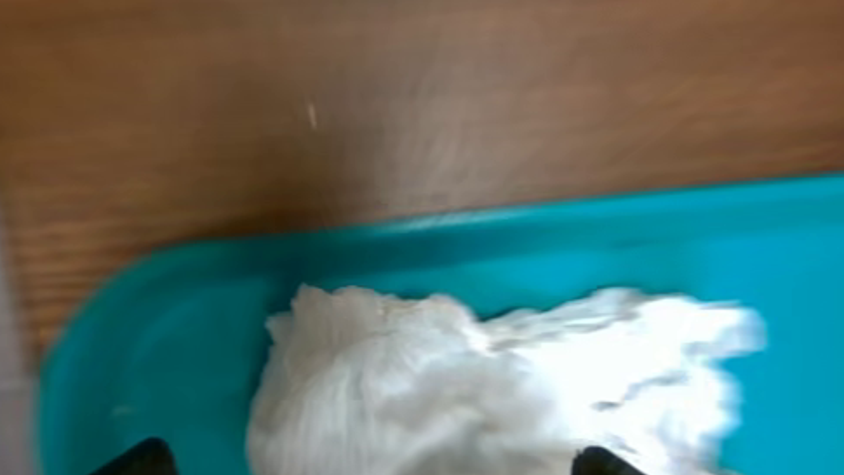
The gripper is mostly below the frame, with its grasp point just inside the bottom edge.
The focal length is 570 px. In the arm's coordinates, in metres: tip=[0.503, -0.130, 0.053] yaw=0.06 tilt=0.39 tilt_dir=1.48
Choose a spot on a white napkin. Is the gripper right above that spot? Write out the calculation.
White napkin: pixel (430, 409)
Spot straight below the gripper: (362, 412)
Gap right in the image ≈ 0.015 m
Gap up in the image ≈ 0.000 m
Image right, in the arm's axes = (cos(yaw), sin(yaw)) = (cos(0.06), sin(0.06)) = (0.998, 0.060)
Image up, in the arm's axes = (-sin(yaw), cos(yaw)) = (-0.060, 0.998)
Move = gap right × image right + gap up × image up = 0.015 × (0.998, 0.060) + 0.000 × (-0.060, 0.998) = (0.015, 0.001) m
New position = tip + move = (0.503, -0.130) + (0.015, 0.001) = (0.518, -0.129) m
Distance to move = √(0.015² + 0.001²) = 0.015 m
Lined up (within 0.02 m)? 0.015 < 0.02, so yes
